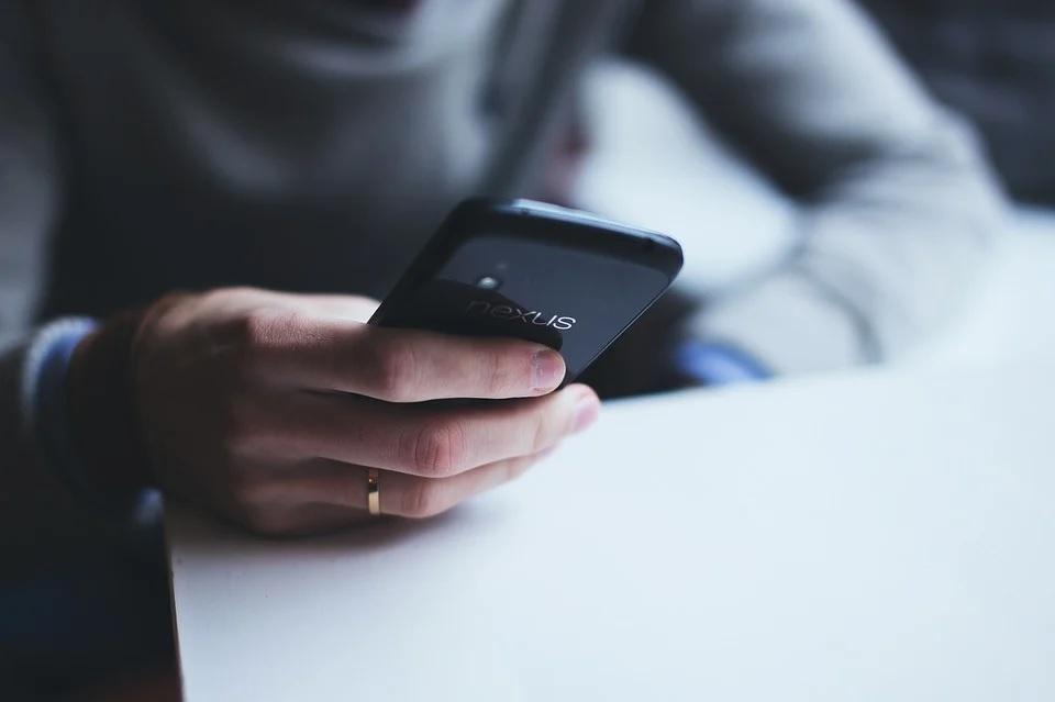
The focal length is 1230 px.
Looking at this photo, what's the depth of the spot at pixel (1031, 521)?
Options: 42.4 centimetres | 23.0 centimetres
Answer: 42.4 centimetres
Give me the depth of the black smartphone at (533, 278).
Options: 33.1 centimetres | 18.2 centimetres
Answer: 33.1 centimetres
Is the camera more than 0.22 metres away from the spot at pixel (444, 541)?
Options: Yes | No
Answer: Yes
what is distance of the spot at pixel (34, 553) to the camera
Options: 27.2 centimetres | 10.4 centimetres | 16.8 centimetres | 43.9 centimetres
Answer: 43.9 centimetres
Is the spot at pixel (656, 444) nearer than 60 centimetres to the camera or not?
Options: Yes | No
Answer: Yes
